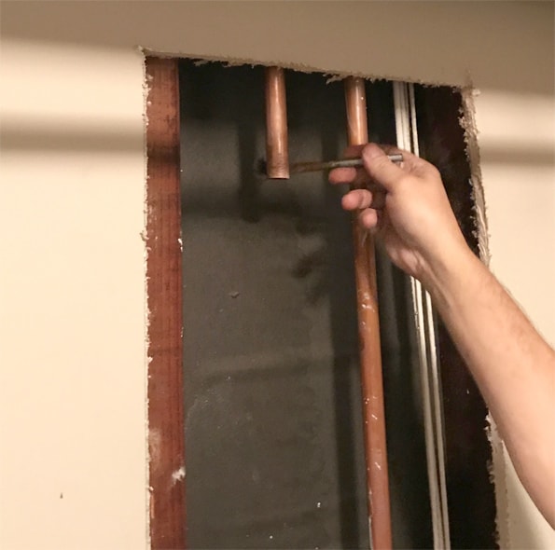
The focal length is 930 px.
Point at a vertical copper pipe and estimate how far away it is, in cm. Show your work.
Position in the image: (276, 125)
Edge pixels: (274, 67), (278, 178)
Apparent span = √((278 - 274)² + (178 - 67)²) = 111 px
True span ≈ 14.0 cm
Distance = focal length · true span / apparent span = 930 · 14.0 / 111 = 117.3 cm
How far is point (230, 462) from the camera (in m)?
1.26
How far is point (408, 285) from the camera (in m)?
1.38
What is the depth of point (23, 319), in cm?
101.8
